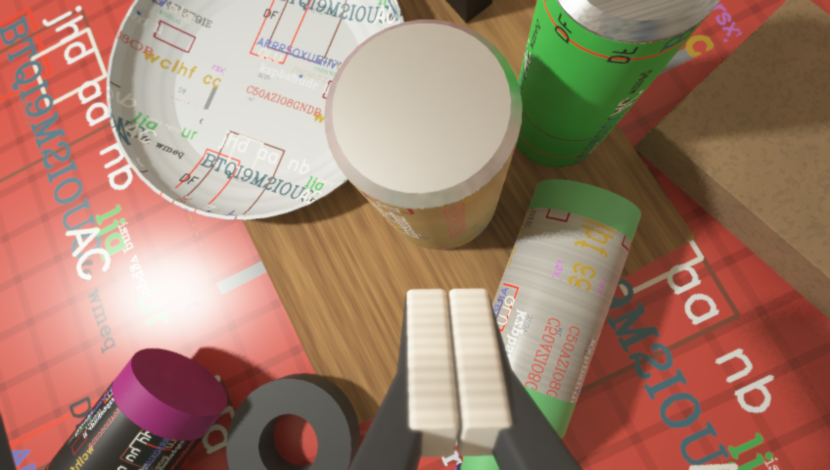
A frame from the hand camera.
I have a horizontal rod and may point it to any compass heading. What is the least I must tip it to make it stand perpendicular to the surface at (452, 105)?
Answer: 90°.
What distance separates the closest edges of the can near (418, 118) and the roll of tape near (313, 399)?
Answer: 9 centimeters.
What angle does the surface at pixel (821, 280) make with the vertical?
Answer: 0°.
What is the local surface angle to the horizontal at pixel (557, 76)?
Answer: 90°.
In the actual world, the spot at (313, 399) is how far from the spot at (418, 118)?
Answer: 16 centimeters.
